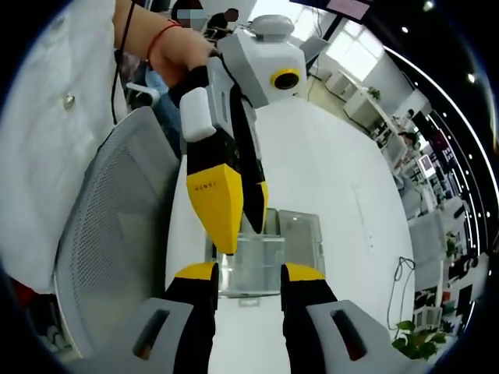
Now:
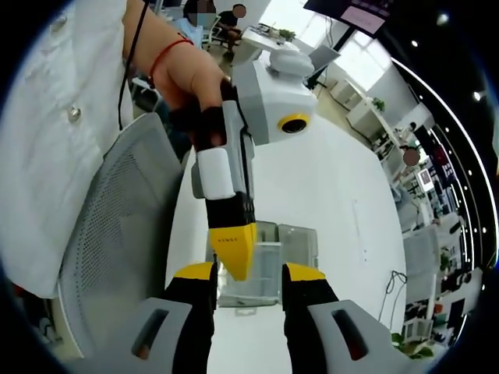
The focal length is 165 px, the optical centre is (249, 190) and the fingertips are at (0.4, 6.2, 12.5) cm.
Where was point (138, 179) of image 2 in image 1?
[135, 173]
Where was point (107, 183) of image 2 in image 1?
[104, 174]
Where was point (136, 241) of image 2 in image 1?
[135, 237]
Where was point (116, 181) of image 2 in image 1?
[113, 174]
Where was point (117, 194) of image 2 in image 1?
[114, 187]
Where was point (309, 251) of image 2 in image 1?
[313, 237]
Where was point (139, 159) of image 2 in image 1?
[136, 153]
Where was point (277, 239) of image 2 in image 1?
[277, 225]
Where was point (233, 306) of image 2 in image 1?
[236, 297]
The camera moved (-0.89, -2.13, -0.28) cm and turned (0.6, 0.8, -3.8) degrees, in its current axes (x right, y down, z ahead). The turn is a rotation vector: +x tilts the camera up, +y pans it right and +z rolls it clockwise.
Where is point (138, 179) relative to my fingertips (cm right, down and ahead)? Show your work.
Same point in image 1: (135, 173)
Lens distortion: too large to triangulate
Depth by eye ≈ 21.6 cm
Right of the camera ≈ -17.4 cm
Down from the camera ≈ -1.7 cm
Offset = (right, down, depth) - fingertips = (-17.4, -1.7, 21.6) - (0.4, 6.2, 12.5) = (-17.8, -7.9, 9.1) cm
Between the fingers? no
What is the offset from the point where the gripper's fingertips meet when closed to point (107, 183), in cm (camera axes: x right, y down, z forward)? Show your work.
Same point in image 1: (104, 174)
Lens distortion: too large to triangulate
Depth by eye ≈ 15.5 cm
Right of the camera ≈ -18.4 cm
Down from the camera ≈ -0.9 cm
Offset = (right, down, depth) - fingertips = (-18.4, -0.9, 15.5) - (0.4, 6.2, 12.5) = (-18.8, -7.1, 3.0) cm
Between the fingers? no
